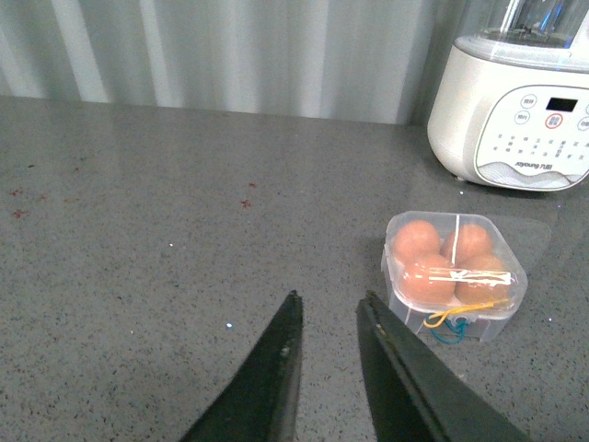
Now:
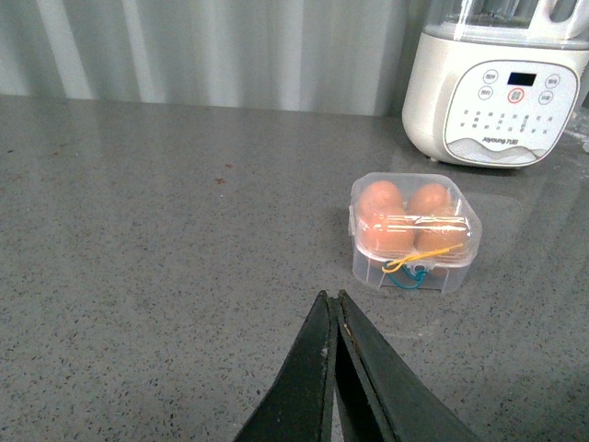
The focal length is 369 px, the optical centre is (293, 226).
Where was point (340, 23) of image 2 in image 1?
[364, 29]
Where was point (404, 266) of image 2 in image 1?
[446, 319]
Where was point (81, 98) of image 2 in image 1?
[96, 101]
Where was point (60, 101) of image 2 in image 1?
[75, 104]
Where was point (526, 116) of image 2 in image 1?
[563, 142]
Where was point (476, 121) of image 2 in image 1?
[510, 145]
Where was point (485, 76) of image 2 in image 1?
[523, 101]
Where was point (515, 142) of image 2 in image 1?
[549, 167]
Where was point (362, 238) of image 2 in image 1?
[401, 285]
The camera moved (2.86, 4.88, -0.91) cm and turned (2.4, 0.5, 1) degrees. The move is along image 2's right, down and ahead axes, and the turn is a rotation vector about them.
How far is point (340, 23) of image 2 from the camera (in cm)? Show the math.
Match in image 1: (364, 29)
Lens distortion: small
Corrected for the turn = (364, 29) rotated by (-2.4, -0.5, -1) degrees = (356, 48)
Shift in y = 48 - 23 = 25 px
Pixels from centre = 48 - 226 = -178 px
Depth = (focal length * move down - pixels from centre * move ahead) / shift = (369 * 4.88 - (-178) * (-0.91)) / 25 = (1800.72 - 161.98) / 25 = 1638.74 / 25 = 65.5 cm
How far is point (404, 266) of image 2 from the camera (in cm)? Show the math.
Match in image 1: (446, 319)
Lens distortion: small
Corrected for the turn = (446, 319) rotated by (-2.4, -0.5, -1) degrees = (446, 333)
Shift in y = 333 - 266 = 67 px
Pixels from centre = 333 - 226 = 107 px
Depth = (focal length * move down - pixels from centre * move ahead) / shift = (369 * 4.88 - 107 * (-0.91)) / 67 = (1800.72 - (-97.37)) / 67 = 1898.09 / 67 = 28.3 cm
